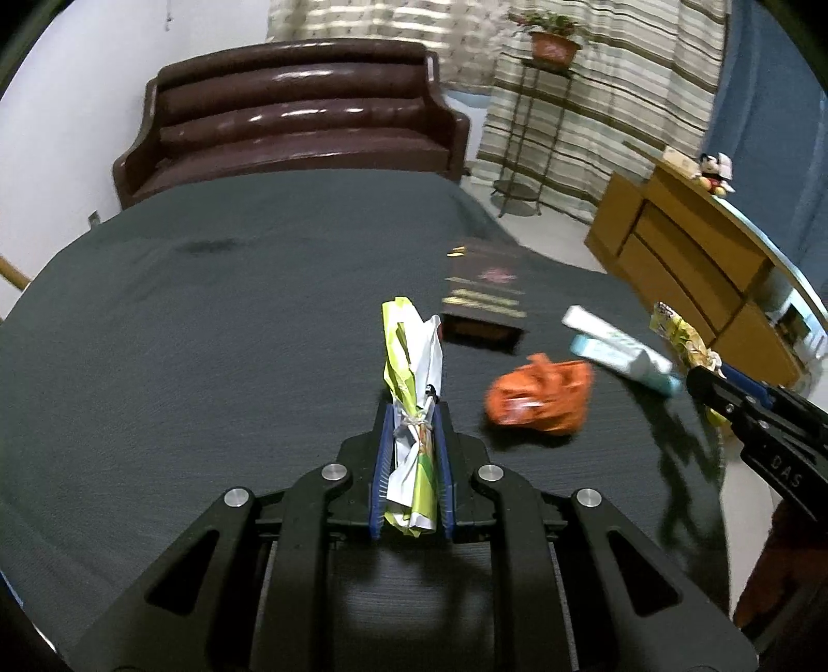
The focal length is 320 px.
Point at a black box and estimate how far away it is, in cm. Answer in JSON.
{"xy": [484, 311], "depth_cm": 19.3}
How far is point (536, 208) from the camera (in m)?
1.781
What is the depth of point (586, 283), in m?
0.269
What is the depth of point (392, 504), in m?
0.093
